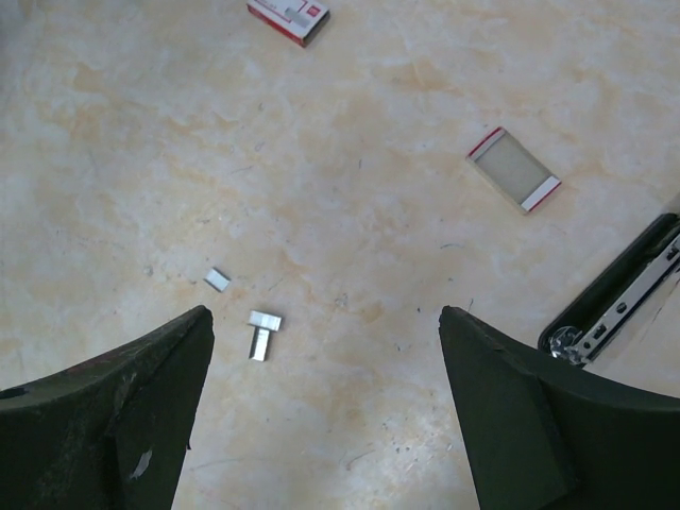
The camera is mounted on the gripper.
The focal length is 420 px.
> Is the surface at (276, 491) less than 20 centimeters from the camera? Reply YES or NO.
NO
